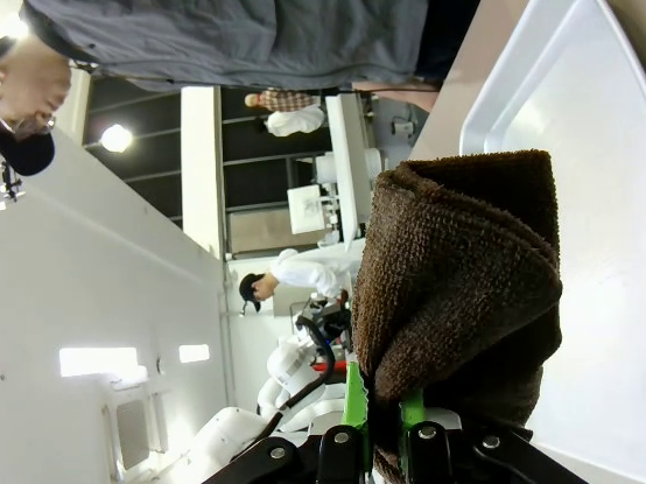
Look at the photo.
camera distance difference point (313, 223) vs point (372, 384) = 5.29 meters
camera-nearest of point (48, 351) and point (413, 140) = point (48, 351)
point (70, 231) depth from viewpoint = 2.37 meters
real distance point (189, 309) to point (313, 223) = 1.92 meters
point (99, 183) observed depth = 2.83 meters
